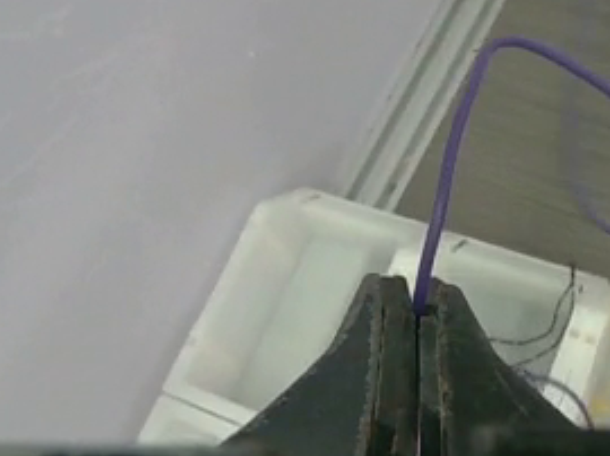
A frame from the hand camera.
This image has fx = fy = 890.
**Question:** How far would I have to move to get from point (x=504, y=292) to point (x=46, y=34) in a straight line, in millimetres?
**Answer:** 340

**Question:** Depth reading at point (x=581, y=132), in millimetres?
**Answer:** 664

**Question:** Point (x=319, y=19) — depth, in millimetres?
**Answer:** 625

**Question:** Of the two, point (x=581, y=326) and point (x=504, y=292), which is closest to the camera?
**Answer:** point (x=581, y=326)

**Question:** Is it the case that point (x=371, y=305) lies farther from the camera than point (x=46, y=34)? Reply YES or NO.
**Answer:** NO.

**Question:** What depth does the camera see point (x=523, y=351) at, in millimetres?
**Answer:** 592

